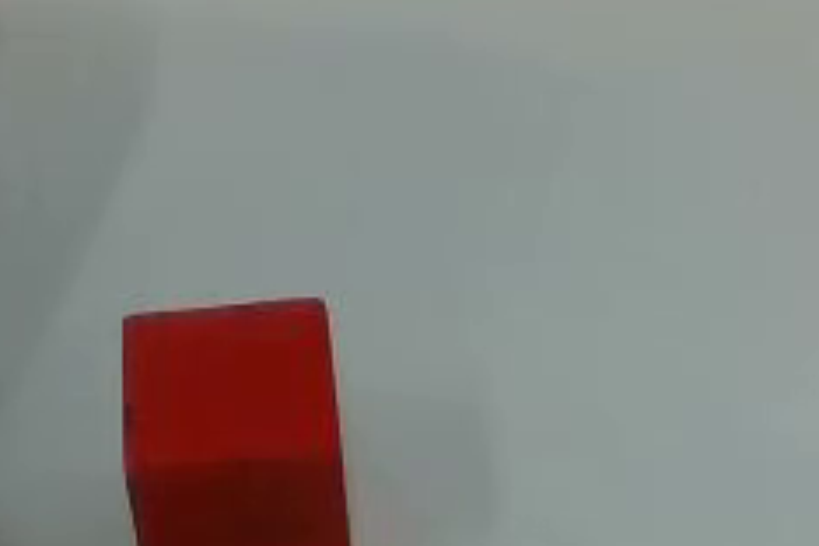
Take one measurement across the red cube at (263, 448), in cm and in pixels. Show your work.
Actual span ≈ 4.8 cm
Edges: (123, 461), (342, 441)
Span in the image = √((342 - 123)² + (461 - 441)²) = 220 px
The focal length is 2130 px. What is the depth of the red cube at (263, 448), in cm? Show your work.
Distance = focal length · actual span / span in the image = 2130 · 4.8 / 220 = 46.5 cm
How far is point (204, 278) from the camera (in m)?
0.570
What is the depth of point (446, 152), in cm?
59.9
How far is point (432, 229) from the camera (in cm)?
57.8
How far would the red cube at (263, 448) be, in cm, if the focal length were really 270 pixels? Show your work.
Distance = focal length · actual span / span in the image = 270 · 4.8 / 220 = 5.9 cm
